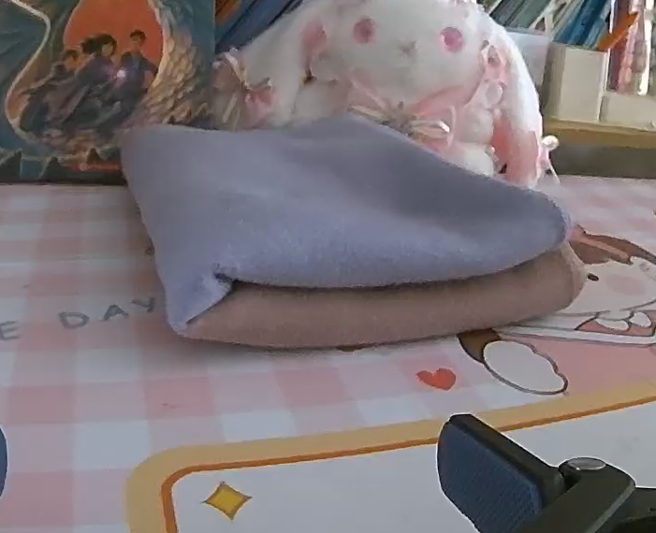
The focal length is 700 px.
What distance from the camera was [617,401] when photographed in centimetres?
28.3

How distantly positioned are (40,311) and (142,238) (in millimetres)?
103

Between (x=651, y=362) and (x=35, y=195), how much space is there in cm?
40.2

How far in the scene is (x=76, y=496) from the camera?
202 mm

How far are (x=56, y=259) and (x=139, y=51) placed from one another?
0.180 m

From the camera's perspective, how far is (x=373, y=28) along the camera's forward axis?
48.3cm

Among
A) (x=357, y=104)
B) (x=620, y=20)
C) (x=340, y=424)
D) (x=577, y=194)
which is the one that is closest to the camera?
(x=340, y=424)

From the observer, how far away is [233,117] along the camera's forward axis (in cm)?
52.1

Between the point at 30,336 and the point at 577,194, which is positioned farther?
the point at 577,194

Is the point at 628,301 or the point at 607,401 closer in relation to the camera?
the point at 607,401

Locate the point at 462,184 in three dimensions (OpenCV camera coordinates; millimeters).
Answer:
(64, -38, 327)

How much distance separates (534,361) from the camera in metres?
0.311

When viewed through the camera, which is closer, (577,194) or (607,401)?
(607,401)

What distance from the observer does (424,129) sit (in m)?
0.498

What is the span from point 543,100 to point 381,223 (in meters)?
0.450

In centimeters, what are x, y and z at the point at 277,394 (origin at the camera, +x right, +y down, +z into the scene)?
(-1.9, 5.0, 27.0)

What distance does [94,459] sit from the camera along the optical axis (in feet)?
0.725

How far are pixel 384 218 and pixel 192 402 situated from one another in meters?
0.116

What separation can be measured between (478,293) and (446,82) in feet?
0.739

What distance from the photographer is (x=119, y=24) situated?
1.510 feet

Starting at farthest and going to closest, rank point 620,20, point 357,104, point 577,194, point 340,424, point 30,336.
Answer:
point 620,20 → point 577,194 → point 357,104 → point 30,336 → point 340,424

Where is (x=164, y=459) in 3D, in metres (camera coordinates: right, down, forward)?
(-0.054, 0.066, 0.227)

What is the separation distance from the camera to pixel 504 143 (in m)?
0.517
